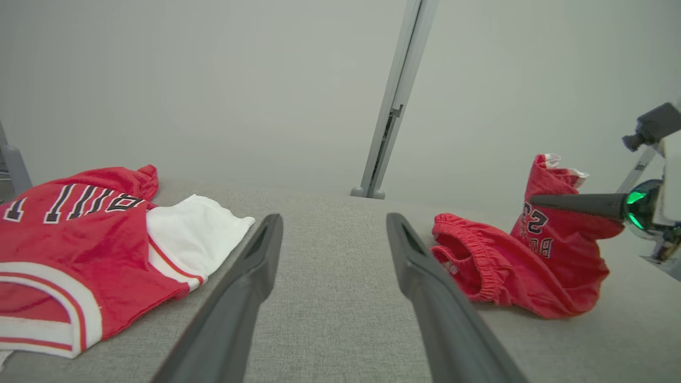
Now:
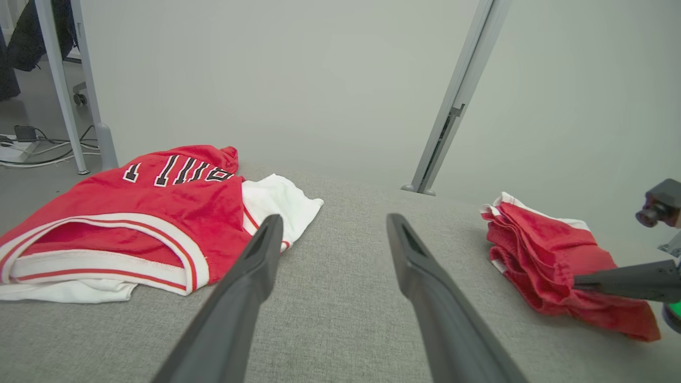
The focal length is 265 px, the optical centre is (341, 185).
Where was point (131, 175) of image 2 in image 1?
[14, 214]
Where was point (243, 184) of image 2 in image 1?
[150, 212]
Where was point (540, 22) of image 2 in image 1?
[466, 22]
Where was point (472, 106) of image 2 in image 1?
[410, 106]
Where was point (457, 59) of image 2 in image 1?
[392, 60]
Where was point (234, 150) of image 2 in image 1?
[153, 169]
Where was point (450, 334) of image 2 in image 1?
on the gripper
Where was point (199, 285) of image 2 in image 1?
[89, 343]
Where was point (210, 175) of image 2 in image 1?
[113, 205]
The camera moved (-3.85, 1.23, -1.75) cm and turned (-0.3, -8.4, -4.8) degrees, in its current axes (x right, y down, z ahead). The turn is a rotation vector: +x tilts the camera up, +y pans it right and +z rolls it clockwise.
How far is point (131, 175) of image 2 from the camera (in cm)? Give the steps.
In image 1: (14, 214)
Lens distortion: too large to triangulate
Estimated depth ≈ 28.6 cm
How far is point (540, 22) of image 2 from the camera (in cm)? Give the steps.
In image 1: (466, 22)
Lens distortion: too large to triangulate
Estimated depth ≈ 62.0 cm
